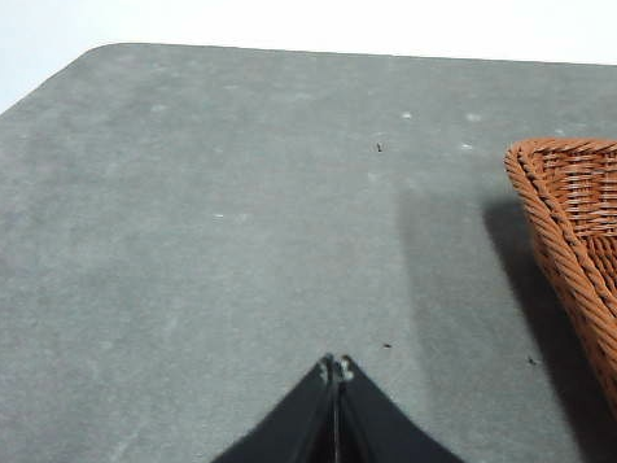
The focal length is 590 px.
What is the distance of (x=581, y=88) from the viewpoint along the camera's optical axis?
0.644m

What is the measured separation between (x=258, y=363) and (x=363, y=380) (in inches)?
7.11

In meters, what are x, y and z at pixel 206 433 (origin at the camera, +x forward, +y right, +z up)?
(0.254, -0.044, -0.088)

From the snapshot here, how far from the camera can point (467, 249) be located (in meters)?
0.377

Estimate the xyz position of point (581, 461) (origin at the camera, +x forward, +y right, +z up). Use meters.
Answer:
(0.244, 0.117, -0.098)

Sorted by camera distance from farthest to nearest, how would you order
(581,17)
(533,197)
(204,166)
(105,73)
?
(581,17)
(105,73)
(204,166)
(533,197)

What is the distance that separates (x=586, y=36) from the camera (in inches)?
27.94

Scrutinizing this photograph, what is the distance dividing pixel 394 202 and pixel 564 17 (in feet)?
1.418

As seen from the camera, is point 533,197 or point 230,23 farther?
point 230,23

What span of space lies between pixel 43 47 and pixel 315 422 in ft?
2.468

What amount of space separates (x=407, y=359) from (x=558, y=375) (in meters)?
0.074

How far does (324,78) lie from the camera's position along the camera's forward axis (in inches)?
25.88

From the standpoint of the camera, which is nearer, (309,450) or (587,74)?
(309,450)

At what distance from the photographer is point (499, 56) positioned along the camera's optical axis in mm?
727

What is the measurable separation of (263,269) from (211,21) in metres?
0.462

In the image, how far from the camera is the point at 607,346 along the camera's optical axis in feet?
0.711

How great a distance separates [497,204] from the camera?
427 mm

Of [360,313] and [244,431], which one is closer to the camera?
[244,431]

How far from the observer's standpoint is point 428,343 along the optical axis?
304 millimetres

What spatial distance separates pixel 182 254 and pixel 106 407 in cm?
12.0

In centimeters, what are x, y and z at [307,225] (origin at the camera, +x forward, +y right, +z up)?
(39.8, 0.0, 0.4)

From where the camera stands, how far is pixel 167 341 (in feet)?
0.990

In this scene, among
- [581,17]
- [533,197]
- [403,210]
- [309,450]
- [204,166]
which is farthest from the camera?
[581,17]
